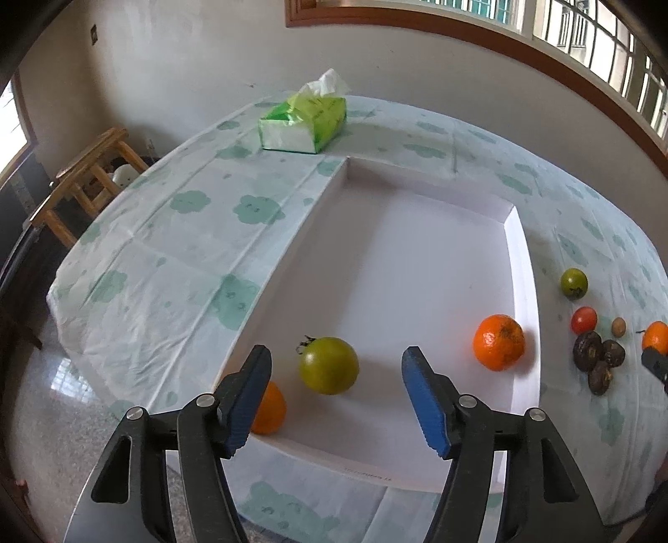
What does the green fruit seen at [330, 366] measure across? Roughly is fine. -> 33 millimetres.
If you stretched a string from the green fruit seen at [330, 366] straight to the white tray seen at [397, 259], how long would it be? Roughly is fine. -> 123 millimetres.
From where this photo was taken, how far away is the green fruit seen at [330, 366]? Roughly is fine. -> 136 millimetres.
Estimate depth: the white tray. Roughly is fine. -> 222 millimetres.
